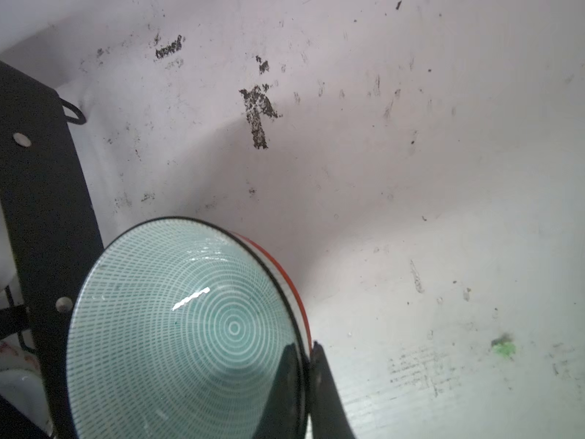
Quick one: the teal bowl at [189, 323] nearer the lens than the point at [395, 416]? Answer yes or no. Yes
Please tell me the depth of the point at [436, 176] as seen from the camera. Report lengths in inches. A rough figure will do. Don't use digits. Seven inches
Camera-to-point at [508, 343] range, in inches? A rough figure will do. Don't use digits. Six inches
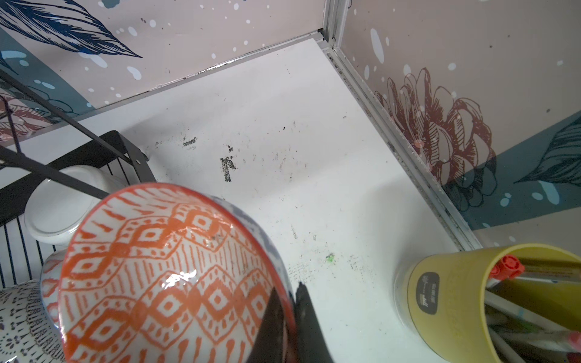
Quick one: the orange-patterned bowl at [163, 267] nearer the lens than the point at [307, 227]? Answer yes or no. Yes
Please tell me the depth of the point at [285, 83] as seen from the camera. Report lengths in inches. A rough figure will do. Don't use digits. Seventeen inches
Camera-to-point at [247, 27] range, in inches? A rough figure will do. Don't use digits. Eighteen inches
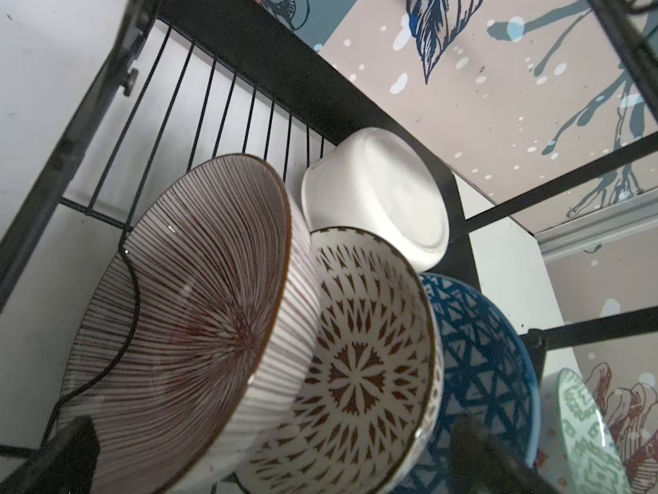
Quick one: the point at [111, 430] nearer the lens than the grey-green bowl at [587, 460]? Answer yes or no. Yes
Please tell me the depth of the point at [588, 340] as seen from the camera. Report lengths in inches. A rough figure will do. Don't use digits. Nine inches
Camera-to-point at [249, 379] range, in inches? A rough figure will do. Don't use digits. Three inches
